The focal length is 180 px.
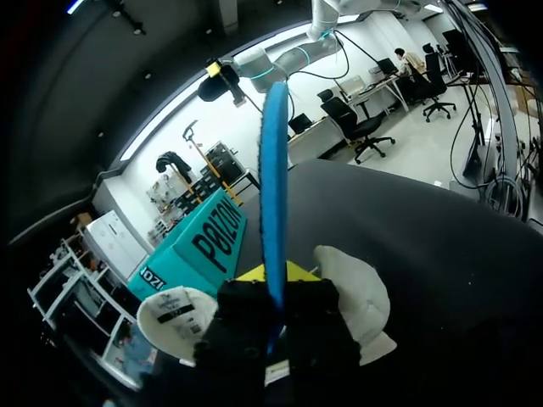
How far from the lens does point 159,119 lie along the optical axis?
7.947 feet

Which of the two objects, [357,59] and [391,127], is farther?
[357,59]

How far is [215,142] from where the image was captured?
288.0 centimetres

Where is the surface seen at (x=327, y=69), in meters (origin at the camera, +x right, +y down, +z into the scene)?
(1.008, -2.529, 2.711)

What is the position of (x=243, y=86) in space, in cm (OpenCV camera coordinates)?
(-56.9, -199.0, 267.3)

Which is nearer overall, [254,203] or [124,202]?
[254,203]

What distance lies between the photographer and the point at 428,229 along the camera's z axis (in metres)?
0.167

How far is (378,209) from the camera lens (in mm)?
268

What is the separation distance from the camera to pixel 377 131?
263.3cm

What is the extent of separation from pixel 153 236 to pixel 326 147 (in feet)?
12.409

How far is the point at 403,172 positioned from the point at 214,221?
175.3cm

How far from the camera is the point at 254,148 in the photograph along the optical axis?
3005 millimetres

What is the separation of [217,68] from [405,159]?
200.5 cm

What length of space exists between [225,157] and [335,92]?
7.452 ft

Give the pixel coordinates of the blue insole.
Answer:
(273,186)

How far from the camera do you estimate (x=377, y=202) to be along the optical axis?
286 mm

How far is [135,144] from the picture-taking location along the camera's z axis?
7.679 ft

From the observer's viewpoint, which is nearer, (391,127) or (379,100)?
(391,127)
